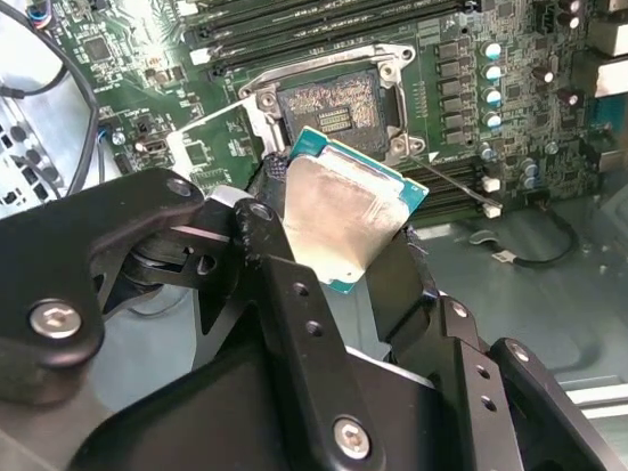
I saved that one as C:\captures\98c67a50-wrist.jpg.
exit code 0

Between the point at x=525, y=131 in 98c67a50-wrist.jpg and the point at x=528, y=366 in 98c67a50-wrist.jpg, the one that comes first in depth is the point at x=528, y=366 in 98c67a50-wrist.jpg.
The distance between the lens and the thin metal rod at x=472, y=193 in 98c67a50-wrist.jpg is 29 centimeters.
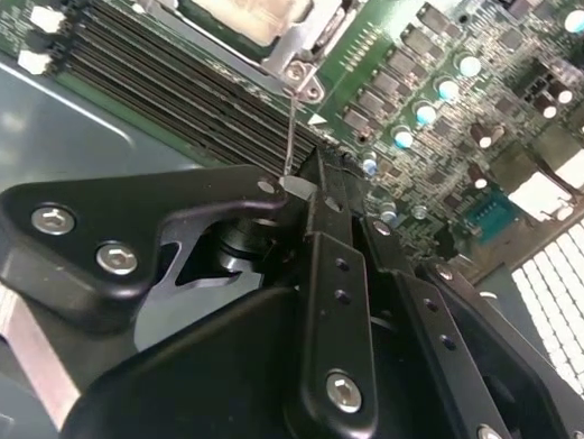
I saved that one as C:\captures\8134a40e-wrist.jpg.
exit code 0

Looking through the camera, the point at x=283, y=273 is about 11 centimeters away.
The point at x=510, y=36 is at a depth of 18 centimeters.
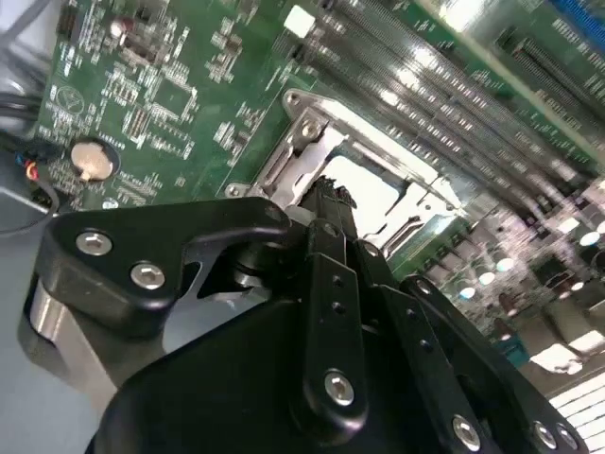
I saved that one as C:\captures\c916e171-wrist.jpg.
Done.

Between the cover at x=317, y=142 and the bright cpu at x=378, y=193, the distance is 4 centimeters.
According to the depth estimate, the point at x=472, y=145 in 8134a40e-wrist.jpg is 21 centimeters from the camera.
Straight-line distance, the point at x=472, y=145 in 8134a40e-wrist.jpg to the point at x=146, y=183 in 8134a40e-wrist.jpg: 17 centimeters.
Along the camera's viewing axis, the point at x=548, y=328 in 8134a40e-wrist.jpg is 17 centimeters out.
